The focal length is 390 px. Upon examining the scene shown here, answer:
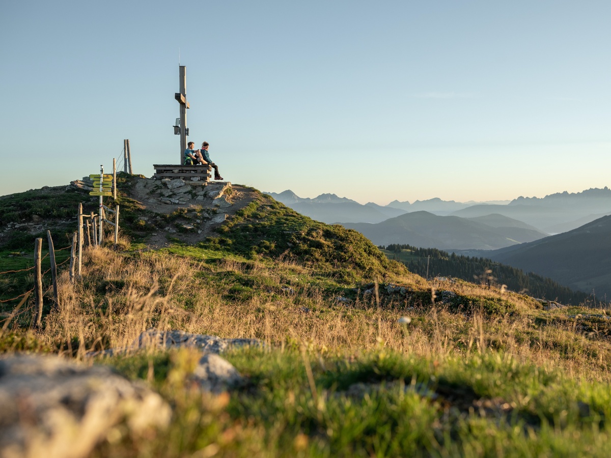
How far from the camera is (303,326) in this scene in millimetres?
9117

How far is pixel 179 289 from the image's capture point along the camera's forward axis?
12.9 metres

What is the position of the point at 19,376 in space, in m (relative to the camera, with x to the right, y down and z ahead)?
(-1.40, 0.72, 1.89)

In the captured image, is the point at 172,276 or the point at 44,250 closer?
the point at 172,276

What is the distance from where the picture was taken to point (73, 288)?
11.9 metres

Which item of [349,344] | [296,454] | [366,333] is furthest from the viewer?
[366,333]

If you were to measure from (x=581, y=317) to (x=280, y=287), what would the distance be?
37.3ft

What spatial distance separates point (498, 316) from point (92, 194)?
19735mm

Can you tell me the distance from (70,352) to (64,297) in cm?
727

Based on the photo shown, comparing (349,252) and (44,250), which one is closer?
(44,250)

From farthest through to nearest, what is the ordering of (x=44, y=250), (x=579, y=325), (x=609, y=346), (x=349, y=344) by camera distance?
(x=44, y=250) > (x=579, y=325) > (x=609, y=346) > (x=349, y=344)

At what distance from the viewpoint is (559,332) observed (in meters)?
11.9

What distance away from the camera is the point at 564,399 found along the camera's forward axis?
3.15 m

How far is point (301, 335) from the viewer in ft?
24.5

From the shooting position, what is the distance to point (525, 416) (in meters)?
2.98

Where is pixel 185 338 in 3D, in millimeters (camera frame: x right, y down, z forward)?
(-1676, 1534, 5395)

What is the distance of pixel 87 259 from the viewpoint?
15516mm

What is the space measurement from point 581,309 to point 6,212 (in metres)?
30.5

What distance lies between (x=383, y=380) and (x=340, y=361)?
84 cm

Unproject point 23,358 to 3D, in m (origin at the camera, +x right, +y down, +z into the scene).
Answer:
(-1.63, 0.75, 2.23)

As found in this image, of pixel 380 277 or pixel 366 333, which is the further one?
pixel 380 277

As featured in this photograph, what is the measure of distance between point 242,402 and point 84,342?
3.44 m

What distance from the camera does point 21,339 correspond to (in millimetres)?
4691
